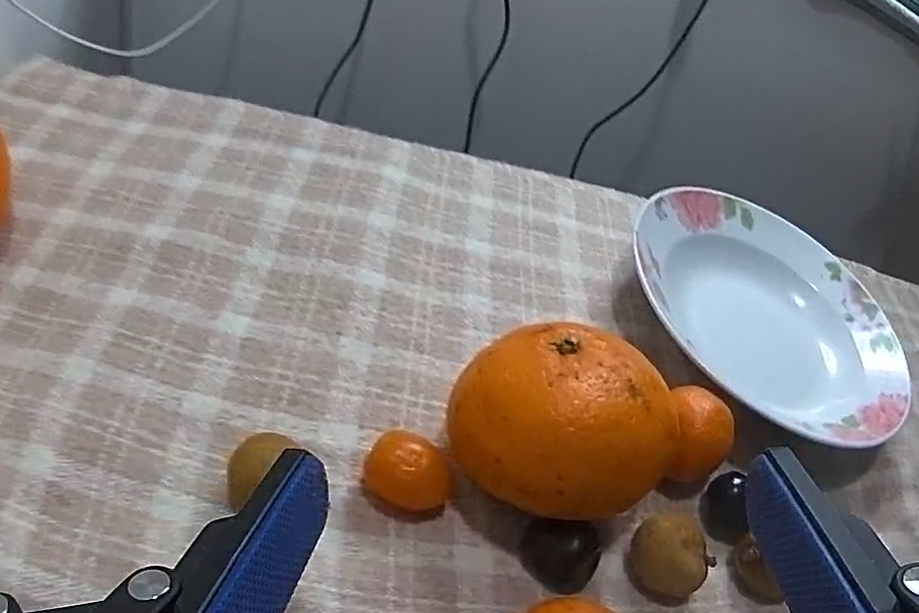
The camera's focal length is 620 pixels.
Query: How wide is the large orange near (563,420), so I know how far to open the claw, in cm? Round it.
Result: 7cm
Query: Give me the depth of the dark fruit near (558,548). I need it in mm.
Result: 181mm
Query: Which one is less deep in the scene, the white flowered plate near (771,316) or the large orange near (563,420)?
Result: the large orange
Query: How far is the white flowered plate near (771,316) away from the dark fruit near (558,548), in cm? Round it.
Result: 21cm
